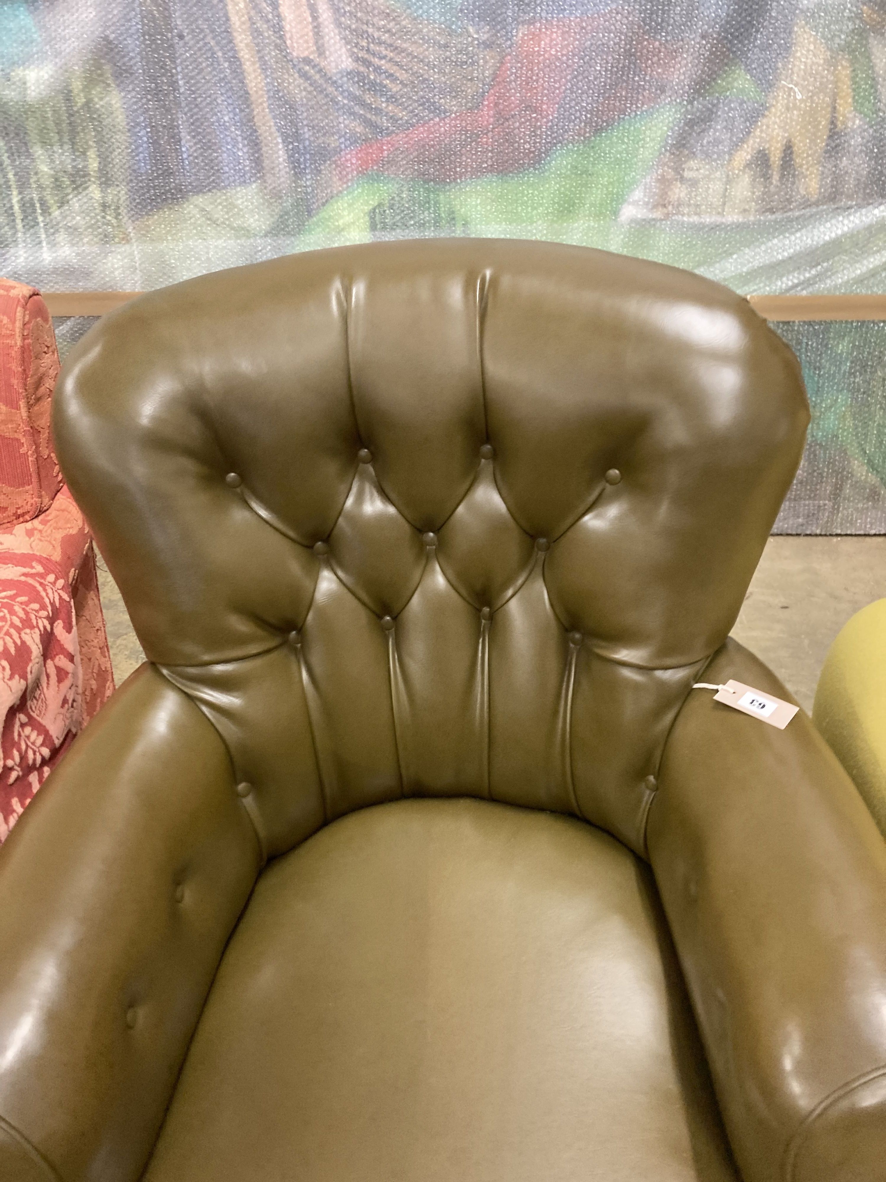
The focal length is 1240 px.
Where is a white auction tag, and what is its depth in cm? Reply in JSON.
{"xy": [756, 704], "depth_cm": 110.5}
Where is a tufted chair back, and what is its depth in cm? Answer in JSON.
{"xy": [433, 512], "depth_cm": 118.6}
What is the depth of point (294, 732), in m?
1.198
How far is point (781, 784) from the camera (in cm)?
103.2
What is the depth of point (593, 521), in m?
1.140
